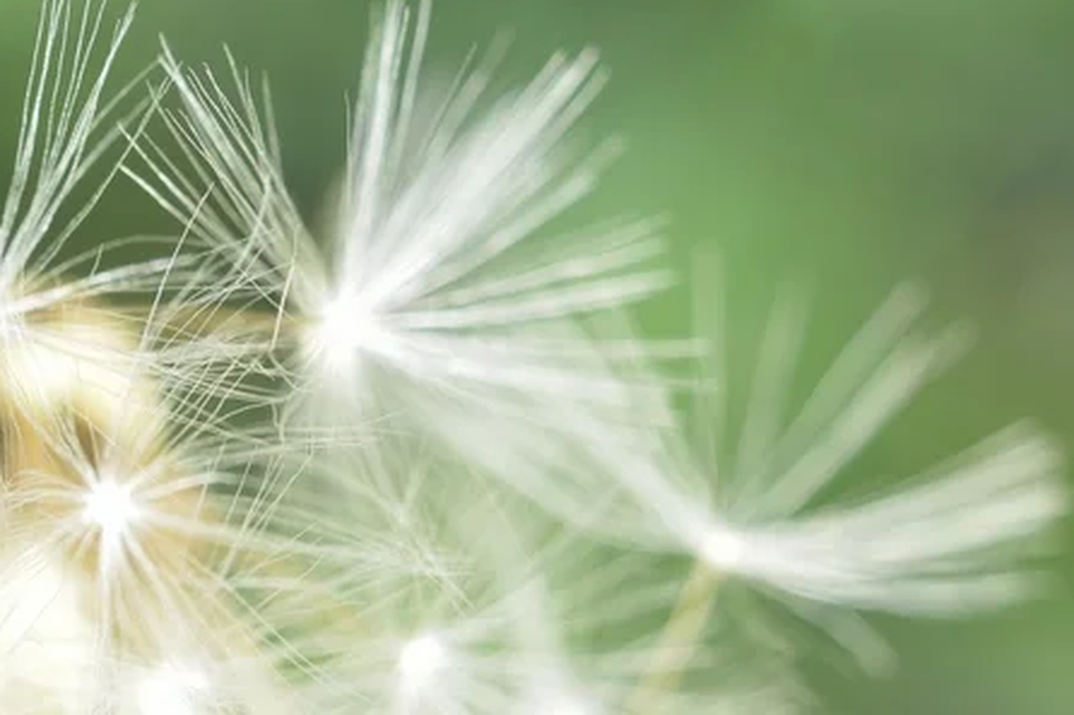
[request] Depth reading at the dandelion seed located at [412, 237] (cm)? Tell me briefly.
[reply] 4.7 centimetres or so.
